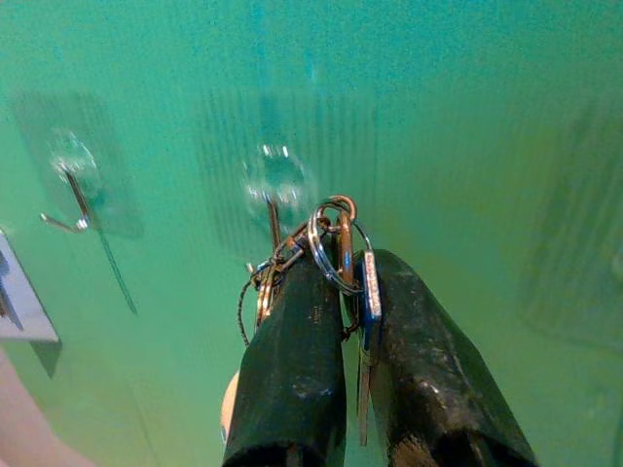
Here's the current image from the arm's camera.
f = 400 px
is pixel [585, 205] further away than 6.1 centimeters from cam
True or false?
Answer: true
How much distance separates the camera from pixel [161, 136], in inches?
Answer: 5.0 inches
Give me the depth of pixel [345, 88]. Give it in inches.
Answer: 3.7 inches
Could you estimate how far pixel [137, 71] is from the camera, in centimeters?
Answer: 11.8 centimeters
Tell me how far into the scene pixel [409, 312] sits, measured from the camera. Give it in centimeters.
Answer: 7.2 centimeters
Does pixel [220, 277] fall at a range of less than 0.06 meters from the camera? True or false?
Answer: false
